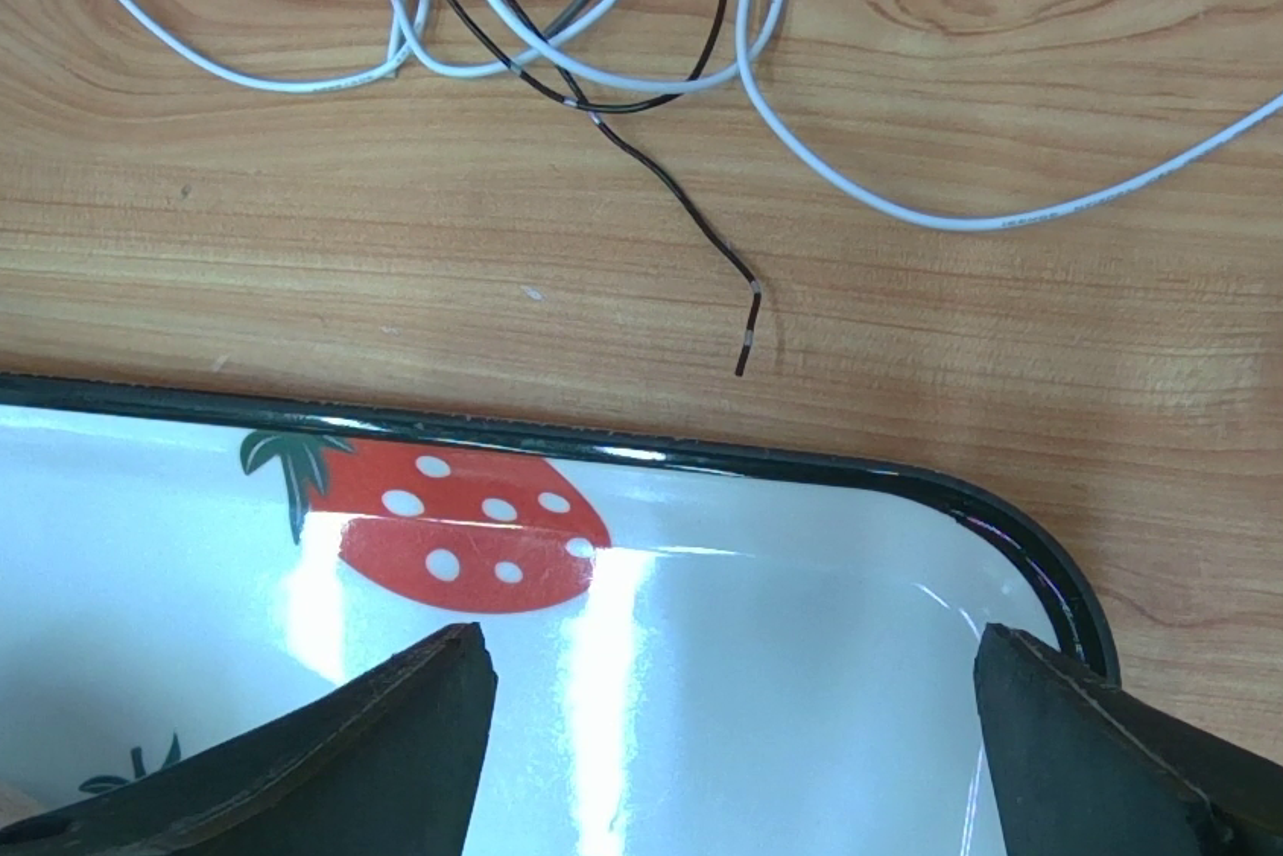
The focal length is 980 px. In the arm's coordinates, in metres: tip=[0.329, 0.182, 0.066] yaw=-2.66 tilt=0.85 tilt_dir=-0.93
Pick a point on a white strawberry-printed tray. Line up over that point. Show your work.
White strawberry-printed tray: at (81, 584)
Going straight down, the gripper lands at: (774, 616)
Gap right in the image ≈ -0.161 m
Gap up in the image ≈ 0.004 m
Image right, in the arm's axes = (cos(yaw), sin(yaw)) = (cos(-2.66), sin(-2.66)) = (-0.886, -0.463)
Image up, in the arm's axes = (-sin(yaw), cos(yaw)) = (0.463, -0.886)
Move = gap right · image right + gap up · image up = -0.161 · (-0.886, -0.463) + 0.004 · (0.463, -0.886) = (0.144, 0.071) m
New position = tip + move = (0.329, 0.182) + (0.144, 0.071) = (0.473, 0.253) m
Length of the move = √(0.144² + 0.071²) = 0.161 m
Lined up to begin with (within 0.02 m)? 0.161 ≥ 0.02, so no
